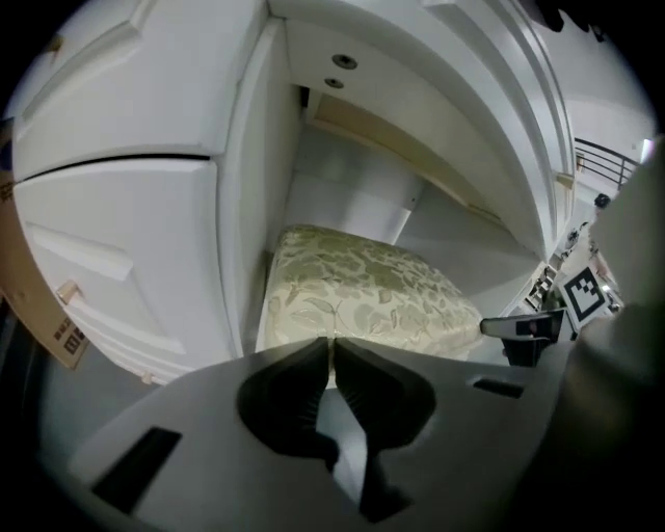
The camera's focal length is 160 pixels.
Does the photo show a cushion?
yes
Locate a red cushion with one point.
I can't answer that: there isn't a red cushion in the photo.
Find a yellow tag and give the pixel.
I can't answer that: there isn't a yellow tag in the photo.
